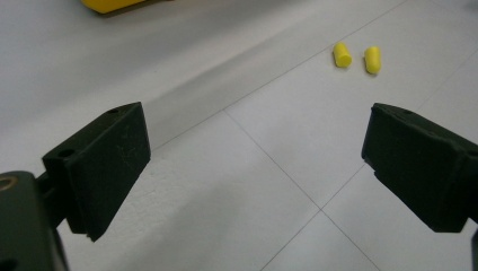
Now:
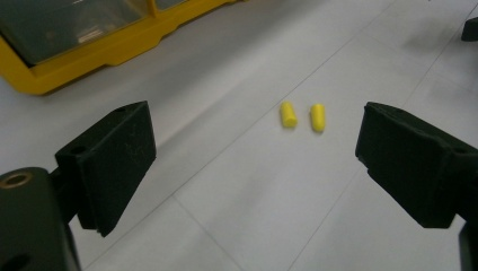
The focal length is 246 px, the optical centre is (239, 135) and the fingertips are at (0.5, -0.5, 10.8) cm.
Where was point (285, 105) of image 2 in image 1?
[339, 45]
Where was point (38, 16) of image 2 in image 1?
out of view
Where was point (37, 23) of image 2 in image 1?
out of view
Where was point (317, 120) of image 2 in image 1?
[372, 61]
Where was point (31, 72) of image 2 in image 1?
out of view
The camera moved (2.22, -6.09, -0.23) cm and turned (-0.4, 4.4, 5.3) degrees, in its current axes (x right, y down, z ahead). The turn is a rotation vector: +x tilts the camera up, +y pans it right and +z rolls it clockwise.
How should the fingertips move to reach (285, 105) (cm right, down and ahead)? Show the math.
In image 1: (339, 45)
Lens distortion: small
With the camera's turn undone = (339, 45) rotated by (0.4, -4.4, -5.3) degrees = (309, 38)
Shift in y = 38 - 105 = -67 px
Pixels from centre = 38 - 135 = -97 px
Depth = (focal length * move down - pixels from centre * move ahead) / shift = (246 * (-6.09) - (-97) * (-0.23)) / (-67) = (-1498.14 - 22.31) / (-67) = -1520.45 / (-67) = 22.7 cm
Right of the camera = (x - centre x) * depth / focal length = (285 - 239) * 22.7 / 246 = 4.2 cm
Down from the camera = (y - centre y) * depth / focal length = (105 - 135) * 22.7 / 246 = -2.8 cm
From the fingertips = (right, down, depth) - fingertips = (4.2, -2.8, 22.7) - (0.5, -0.5, 10.8) = (3.7, -2.3, 11.9) cm
Between the fingers? no
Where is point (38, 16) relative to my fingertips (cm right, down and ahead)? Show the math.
In image 1: out of view, so can't triangulate
Depth by eye: about 18.1 cm
Right of the camera: about -14.9 cm
Down from the camera: about -8.9 cm
From the fingertips = (right, down, depth) - fingertips = (-14.9, -8.9, 18.1) - (0.5, -0.5, 10.8) = (-15.4, -8.4, 7.3) cm
Between the fingers? no
